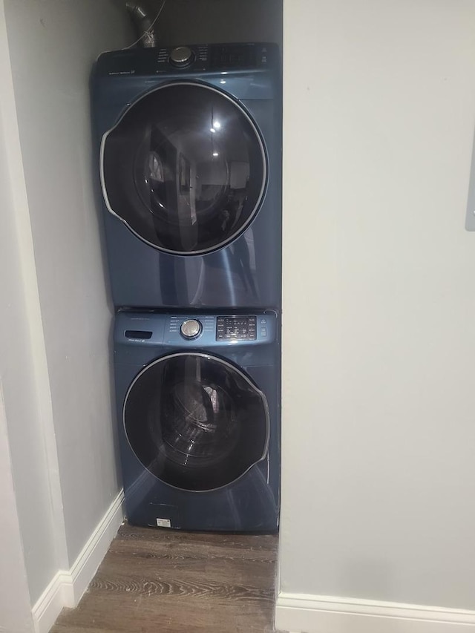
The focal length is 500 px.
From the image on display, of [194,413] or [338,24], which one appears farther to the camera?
[194,413]

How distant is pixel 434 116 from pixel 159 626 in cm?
154

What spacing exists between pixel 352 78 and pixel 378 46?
8 cm

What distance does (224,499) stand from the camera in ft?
5.74

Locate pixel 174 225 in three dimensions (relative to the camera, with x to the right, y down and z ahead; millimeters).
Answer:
(-194, -280, 1537)

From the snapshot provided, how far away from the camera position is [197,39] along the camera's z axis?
1982mm

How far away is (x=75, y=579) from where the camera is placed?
1514 millimetres

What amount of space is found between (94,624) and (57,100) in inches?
59.4

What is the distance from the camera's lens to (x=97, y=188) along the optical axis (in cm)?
163

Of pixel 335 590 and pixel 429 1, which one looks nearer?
pixel 429 1

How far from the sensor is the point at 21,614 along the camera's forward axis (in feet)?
4.52

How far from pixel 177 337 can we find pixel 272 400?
1.23 feet

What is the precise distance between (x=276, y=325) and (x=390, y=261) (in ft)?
1.71

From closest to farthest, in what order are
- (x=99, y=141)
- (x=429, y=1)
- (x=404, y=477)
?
(x=429, y=1) < (x=404, y=477) < (x=99, y=141)

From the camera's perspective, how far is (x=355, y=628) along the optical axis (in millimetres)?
1390

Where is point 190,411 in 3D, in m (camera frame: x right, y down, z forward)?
(-0.16, 0.32, 1.70)

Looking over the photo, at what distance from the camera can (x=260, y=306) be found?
162 cm

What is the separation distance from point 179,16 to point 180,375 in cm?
140

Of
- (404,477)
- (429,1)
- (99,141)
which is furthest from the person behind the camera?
(99,141)

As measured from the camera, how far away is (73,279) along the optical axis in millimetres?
1483

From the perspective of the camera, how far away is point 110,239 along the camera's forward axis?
1595 mm

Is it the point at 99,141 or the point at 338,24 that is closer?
the point at 338,24

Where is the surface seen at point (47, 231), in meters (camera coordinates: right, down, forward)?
(-0.51, -0.23, 1.34)
